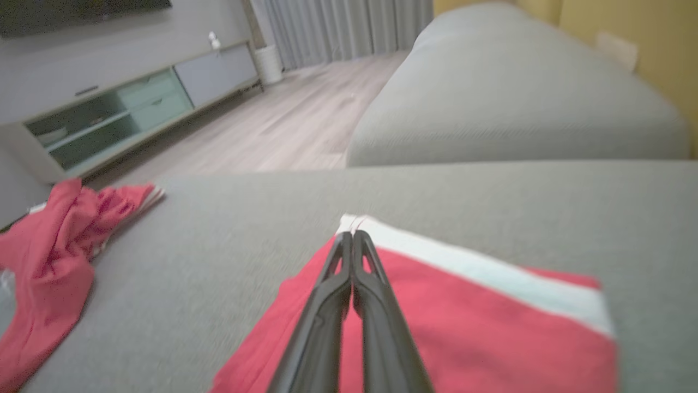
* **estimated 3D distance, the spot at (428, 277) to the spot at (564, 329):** 6.1 cm
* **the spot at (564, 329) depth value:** 11.3 cm
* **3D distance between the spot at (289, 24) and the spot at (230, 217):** 398.7 cm
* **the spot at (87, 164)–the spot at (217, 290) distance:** 198.5 cm
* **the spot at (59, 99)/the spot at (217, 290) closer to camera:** the spot at (217, 290)
